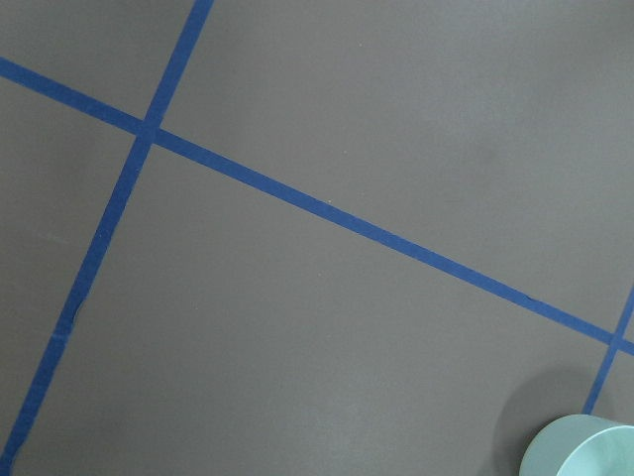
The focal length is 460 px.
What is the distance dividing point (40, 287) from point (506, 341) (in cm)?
32.7

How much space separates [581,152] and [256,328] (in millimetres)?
282

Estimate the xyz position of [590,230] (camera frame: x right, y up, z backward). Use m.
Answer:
(0.218, 0.007, -0.366)

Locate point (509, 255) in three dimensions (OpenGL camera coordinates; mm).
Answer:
(147, -12, -350)

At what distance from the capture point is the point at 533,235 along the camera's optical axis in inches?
13.91

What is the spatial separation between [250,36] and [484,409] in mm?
320

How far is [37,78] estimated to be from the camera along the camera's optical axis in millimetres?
264

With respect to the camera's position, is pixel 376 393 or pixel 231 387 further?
pixel 376 393

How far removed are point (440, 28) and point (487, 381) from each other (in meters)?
0.263

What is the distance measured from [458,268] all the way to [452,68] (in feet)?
0.469

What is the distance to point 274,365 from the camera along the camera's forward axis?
0.314m

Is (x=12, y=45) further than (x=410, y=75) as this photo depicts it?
No

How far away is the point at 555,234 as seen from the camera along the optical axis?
1.175 feet

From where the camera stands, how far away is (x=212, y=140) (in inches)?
11.45

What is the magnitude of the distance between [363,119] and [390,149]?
0.028m

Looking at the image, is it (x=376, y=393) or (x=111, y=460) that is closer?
(x=111, y=460)

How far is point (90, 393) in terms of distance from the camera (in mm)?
287

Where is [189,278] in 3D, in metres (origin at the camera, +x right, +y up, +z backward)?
(-0.082, -0.024, -0.295)

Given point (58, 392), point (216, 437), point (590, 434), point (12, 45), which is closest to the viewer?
point (12, 45)

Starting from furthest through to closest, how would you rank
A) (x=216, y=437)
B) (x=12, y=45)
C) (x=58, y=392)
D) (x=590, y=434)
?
(x=590, y=434) → (x=216, y=437) → (x=58, y=392) → (x=12, y=45)

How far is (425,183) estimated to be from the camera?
0.328 metres

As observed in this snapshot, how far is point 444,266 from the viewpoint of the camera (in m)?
0.338

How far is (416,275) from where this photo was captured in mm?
333
